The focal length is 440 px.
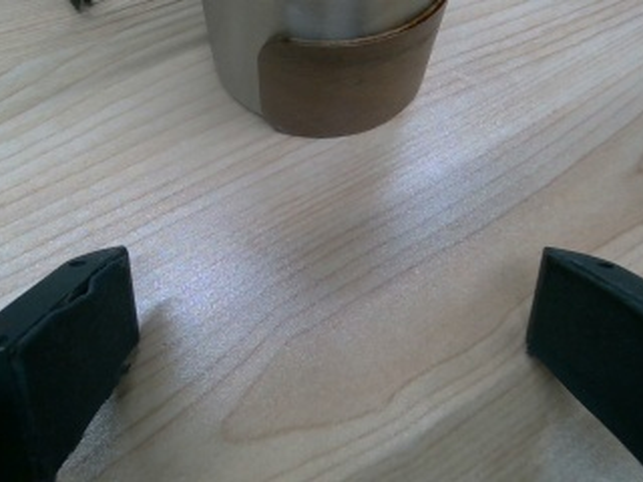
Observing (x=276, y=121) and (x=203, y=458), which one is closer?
(x=203, y=458)

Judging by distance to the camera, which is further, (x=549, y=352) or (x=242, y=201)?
(x=242, y=201)

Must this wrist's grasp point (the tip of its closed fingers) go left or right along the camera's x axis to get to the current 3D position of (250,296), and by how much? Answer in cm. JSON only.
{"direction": "left", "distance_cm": 1.8}

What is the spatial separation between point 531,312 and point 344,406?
0.146ft

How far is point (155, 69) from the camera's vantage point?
5.29 inches

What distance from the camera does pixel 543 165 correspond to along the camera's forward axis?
0.414ft

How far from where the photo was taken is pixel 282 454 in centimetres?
8.8

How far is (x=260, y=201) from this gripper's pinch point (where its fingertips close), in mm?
25

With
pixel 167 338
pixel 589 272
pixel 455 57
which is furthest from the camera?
pixel 455 57

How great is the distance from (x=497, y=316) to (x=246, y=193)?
6.9cm

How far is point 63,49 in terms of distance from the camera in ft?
0.446

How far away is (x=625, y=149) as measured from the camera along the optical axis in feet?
0.430

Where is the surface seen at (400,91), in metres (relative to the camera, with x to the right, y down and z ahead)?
(0.022, -0.041, 0.122)

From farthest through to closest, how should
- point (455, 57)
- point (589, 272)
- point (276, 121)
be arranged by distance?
point (455, 57)
point (276, 121)
point (589, 272)

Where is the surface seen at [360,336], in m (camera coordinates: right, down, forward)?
(0.009, 0.022, 0.100)

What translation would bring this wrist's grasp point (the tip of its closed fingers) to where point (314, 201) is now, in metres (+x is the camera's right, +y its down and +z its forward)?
(-0.003, -0.018, 0.002)

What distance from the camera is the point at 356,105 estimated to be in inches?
4.60

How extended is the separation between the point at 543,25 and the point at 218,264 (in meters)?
0.138

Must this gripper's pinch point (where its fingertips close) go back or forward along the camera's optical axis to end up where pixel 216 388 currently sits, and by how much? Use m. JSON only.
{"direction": "back", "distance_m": 0.021}

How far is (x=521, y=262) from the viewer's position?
0.367 ft

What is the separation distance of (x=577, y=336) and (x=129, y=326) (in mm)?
82

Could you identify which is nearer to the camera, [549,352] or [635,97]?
[549,352]

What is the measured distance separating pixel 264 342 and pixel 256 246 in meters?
0.024

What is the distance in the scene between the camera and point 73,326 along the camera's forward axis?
64 millimetres

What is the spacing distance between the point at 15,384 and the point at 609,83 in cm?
17.2

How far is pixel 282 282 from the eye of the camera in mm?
105

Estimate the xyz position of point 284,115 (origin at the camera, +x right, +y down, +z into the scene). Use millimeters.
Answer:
(-10, -34, 119)
